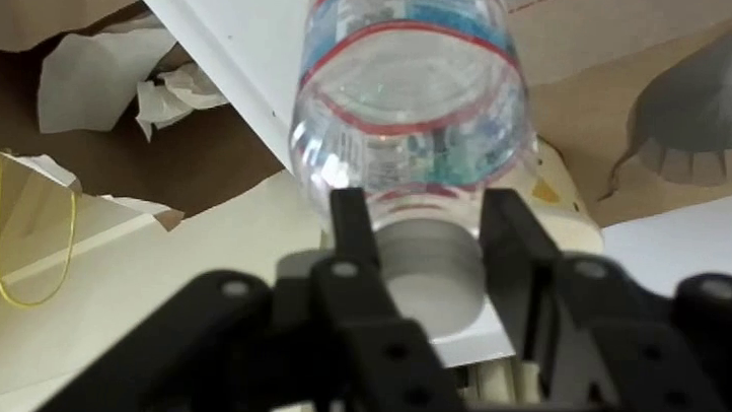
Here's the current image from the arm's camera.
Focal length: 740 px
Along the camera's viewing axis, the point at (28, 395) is 1.103 metres out.
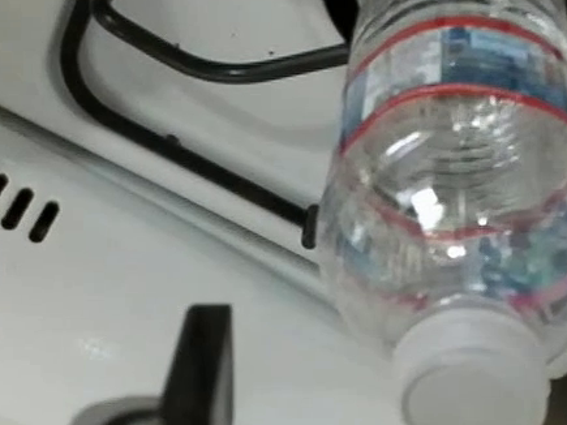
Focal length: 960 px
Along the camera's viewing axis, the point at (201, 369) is 0.133 metres out.
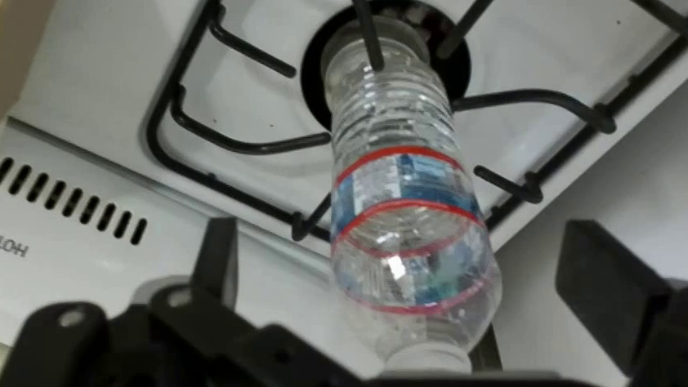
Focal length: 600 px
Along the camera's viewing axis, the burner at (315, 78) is 0.364 metres out.
